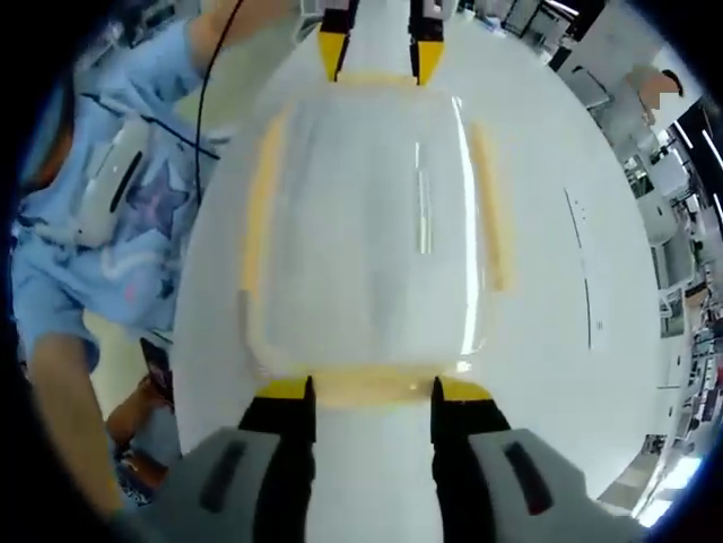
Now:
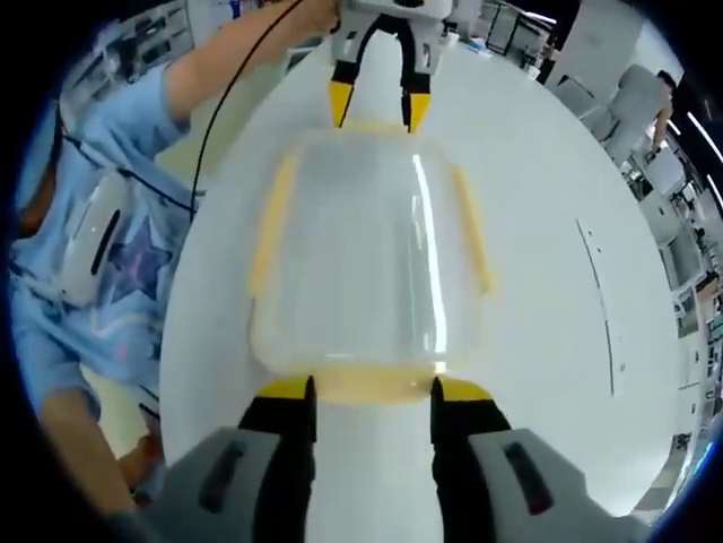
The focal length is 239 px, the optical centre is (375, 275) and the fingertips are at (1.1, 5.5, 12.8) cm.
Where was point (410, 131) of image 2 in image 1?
[420, 84]
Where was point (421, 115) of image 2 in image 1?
[432, 67]
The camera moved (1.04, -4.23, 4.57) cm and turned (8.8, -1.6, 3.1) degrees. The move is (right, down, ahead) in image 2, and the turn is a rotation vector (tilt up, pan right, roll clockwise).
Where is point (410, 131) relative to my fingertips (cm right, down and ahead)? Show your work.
Same point in image 1: (420, 84)
Lens distortion: too large to triangulate
Estimated depth ≈ 19.7 cm
Right of the camera ≈ 3.4 cm
Down from the camera ≈ -13.7 cm
From the fingertips = (right, down, depth) - fingertips = (3.4, -13.7, 19.7) - (1.1, 5.5, 12.8) = (2.3, -19.2, 6.9) cm
If I closed now, would that point be between the fingertips? no
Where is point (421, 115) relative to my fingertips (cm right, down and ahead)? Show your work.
Same point in image 1: (432, 67)
Lens distortion: too large to triangulate
Estimated depth ≈ 18.5 cm
Right of the camera ≈ 4.4 cm
Down from the camera ≈ -15.0 cm
From the fingertips = (right, down, depth) - fingertips = (4.4, -15.0, 18.5) - (1.1, 5.5, 12.8) = (3.3, -20.5, 5.7) cm
If I closed now, would that point be between the fingertips? no
